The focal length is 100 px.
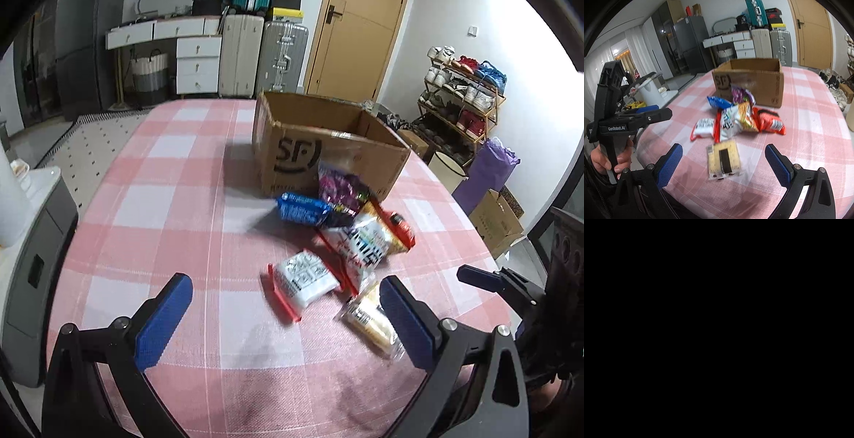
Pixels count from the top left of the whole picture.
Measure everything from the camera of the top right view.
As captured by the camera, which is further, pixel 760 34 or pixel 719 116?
pixel 760 34

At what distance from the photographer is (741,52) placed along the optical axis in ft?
5.686

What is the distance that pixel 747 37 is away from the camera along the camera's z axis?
4.848ft

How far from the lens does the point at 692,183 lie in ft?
0.579

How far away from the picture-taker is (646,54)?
2.397 meters

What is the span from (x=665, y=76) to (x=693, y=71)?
1.443m

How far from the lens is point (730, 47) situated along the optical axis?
186.5cm

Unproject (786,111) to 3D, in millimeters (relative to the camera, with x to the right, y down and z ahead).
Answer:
(182, -15, 265)

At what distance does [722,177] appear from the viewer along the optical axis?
6.99 inches

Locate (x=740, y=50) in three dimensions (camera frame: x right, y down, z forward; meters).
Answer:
(0.334, -1.285, 1.723)

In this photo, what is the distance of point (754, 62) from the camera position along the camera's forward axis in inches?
14.35

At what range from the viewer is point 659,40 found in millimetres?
2062

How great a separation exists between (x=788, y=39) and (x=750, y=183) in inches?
80.37

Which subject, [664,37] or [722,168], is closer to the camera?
[722,168]

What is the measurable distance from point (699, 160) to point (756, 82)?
24.4 centimetres

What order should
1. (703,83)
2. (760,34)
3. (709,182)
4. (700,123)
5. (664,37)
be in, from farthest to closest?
(664,37) → (760,34) → (703,83) → (700,123) → (709,182)

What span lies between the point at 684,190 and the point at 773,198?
0.575 feet
